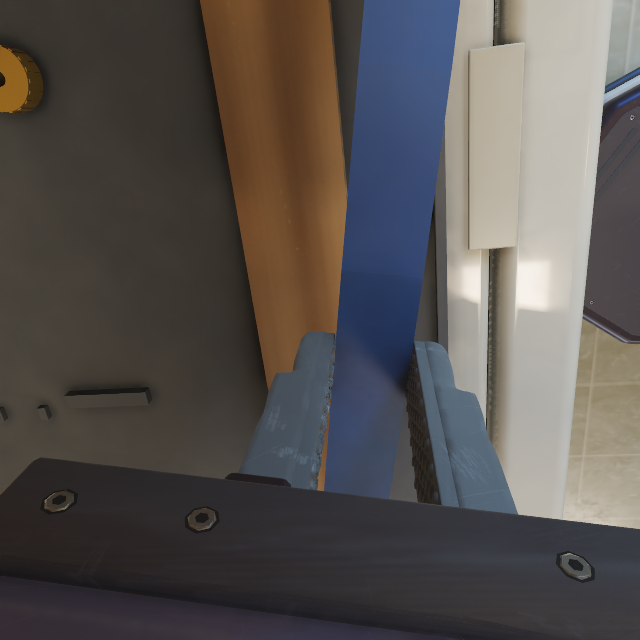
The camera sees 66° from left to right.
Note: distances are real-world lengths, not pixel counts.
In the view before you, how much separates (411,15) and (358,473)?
0.142m

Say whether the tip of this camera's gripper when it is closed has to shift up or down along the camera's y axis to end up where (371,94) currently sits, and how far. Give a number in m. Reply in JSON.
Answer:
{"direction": "up", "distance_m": 0.074}

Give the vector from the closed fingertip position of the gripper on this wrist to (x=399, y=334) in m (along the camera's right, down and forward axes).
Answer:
(0.008, -0.010, -0.010)

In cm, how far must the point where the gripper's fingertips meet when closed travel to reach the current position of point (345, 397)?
1.4

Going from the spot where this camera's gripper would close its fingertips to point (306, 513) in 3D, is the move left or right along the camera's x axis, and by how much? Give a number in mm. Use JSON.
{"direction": "left", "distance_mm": 19}

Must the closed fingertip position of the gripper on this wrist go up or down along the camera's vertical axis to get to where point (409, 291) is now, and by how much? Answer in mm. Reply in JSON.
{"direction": "up", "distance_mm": 23}

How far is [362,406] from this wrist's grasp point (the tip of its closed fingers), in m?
0.015

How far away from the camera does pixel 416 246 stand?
142mm

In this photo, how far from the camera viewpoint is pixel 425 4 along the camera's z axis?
4.91 inches

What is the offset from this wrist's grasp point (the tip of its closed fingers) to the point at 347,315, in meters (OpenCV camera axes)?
(-0.008, -0.016, -0.011)

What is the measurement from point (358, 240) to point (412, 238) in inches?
0.61

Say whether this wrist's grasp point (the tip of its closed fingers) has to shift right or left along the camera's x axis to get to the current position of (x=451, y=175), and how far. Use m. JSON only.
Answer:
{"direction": "right", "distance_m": 0.053}

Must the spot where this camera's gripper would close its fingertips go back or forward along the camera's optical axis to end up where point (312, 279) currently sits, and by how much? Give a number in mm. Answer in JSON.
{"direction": "forward", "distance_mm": 108}

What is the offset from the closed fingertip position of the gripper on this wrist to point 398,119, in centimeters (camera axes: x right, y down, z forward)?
(0.4, -6.8, -3.0)

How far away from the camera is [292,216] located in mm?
258

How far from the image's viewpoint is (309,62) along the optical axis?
229 millimetres

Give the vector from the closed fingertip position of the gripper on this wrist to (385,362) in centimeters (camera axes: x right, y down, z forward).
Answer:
(0.4, -0.1, -0.6)

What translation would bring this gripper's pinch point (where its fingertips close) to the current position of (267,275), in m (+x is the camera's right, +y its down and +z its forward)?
(-0.046, -0.039, 0.110)

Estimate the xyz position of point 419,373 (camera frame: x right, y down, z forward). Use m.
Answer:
(0.028, 0.015, 0.138)
